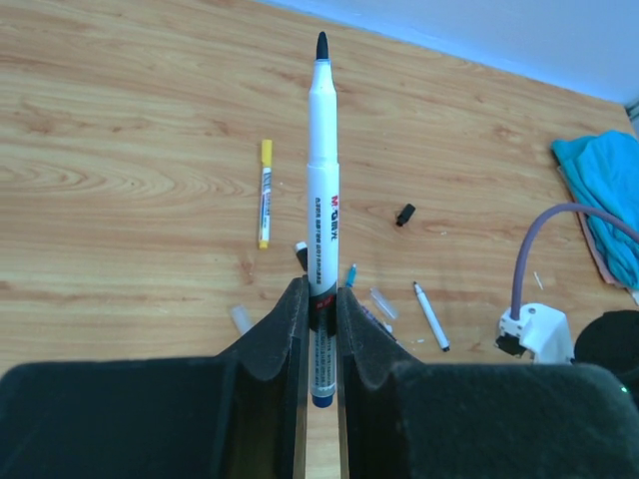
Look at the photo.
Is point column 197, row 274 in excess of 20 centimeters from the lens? Yes
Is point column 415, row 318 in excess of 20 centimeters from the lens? Yes
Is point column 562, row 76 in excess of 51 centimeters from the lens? Yes
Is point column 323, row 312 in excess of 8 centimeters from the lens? Yes
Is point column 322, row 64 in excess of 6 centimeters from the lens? Yes
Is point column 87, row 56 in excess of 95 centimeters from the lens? No
